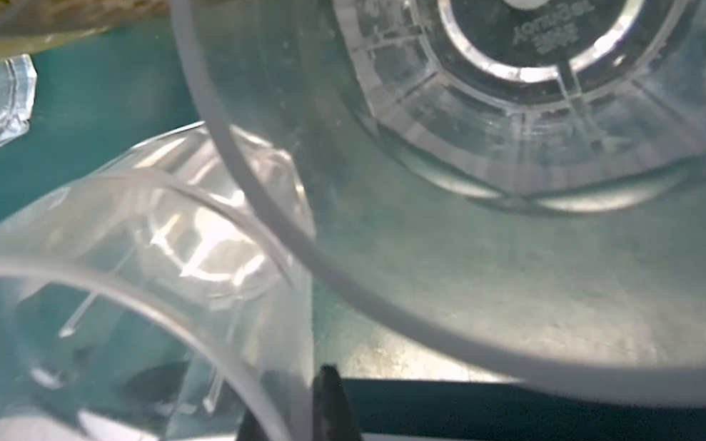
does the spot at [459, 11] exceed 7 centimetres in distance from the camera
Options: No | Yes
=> Yes
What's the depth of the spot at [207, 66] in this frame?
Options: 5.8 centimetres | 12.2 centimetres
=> 5.8 centimetres
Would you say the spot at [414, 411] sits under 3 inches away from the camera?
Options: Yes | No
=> No
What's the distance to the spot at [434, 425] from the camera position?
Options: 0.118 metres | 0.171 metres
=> 0.171 metres
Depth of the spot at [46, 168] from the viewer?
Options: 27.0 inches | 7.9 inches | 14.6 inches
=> 7.9 inches
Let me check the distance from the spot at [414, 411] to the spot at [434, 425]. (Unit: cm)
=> 0.7 centimetres
